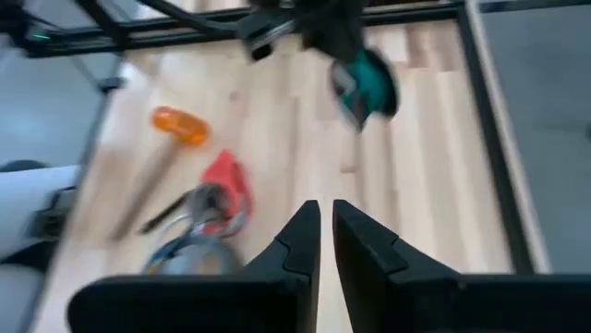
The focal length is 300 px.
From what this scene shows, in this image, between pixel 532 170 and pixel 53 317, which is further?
pixel 532 170

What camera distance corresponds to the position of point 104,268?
1.636 ft

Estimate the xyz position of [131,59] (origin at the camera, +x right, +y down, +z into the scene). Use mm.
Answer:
(-377, -243, 693)

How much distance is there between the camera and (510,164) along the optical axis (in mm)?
441

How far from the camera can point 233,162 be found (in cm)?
48.9

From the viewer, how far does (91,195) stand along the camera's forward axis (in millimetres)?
561

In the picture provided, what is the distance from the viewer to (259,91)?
0.595 m

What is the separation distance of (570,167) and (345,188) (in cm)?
122.8

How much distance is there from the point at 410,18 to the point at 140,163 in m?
0.601

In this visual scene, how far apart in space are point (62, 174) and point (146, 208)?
21.8 centimetres

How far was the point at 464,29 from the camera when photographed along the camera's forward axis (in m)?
0.564

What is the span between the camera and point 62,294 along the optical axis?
0.492 metres

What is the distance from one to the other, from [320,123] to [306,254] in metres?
0.489

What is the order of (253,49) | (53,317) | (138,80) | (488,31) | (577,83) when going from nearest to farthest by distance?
(253,49) → (53,317) → (138,80) → (577,83) → (488,31)

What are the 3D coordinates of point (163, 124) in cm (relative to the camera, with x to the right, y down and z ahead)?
(-23.8, -7.3, 54.7)

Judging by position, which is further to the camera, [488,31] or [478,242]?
[488,31]

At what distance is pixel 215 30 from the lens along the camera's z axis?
2.133 ft

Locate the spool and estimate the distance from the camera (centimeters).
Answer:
(368, 84), 27.6 centimeters
